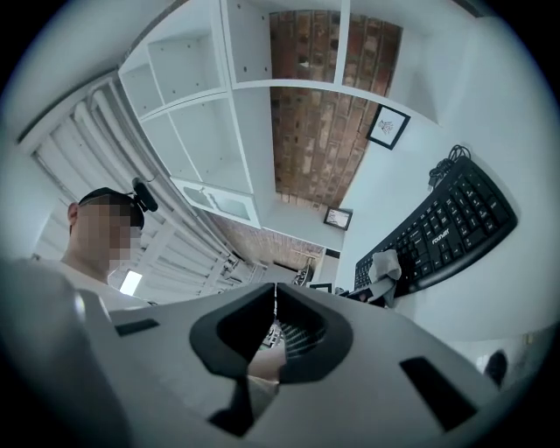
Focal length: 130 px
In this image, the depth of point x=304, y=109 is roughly 46.4 cm.
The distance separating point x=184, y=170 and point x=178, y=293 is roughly 275.2 cm.
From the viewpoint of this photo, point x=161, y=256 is 168.8 cm away.
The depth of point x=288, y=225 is 82.6 cm.
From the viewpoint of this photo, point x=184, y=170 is 74.9 cm away.
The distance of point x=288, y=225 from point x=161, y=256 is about 219.7 cm.
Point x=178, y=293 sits 218.1 cm from the camera.
